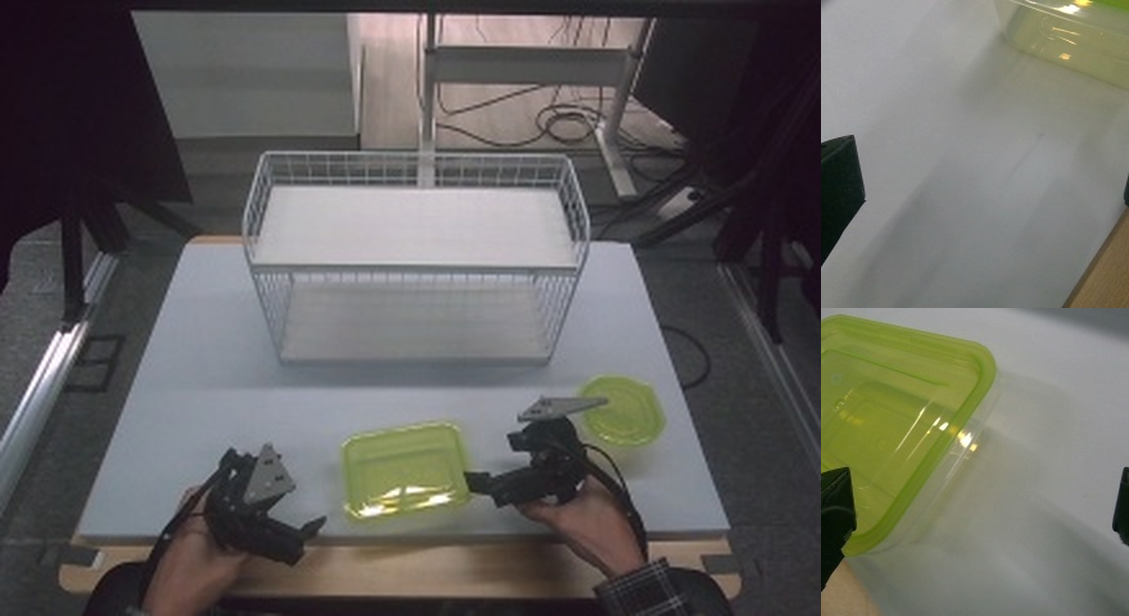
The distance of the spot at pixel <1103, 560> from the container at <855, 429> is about 174 mm.
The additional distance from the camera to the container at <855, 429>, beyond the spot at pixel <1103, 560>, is 74 mm.
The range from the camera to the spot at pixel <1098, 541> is 128 mm.
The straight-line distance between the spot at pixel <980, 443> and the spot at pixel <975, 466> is 15 mm.
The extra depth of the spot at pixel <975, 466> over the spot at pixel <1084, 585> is 40 mm.
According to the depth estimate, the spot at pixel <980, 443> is 167 mm from the camera.
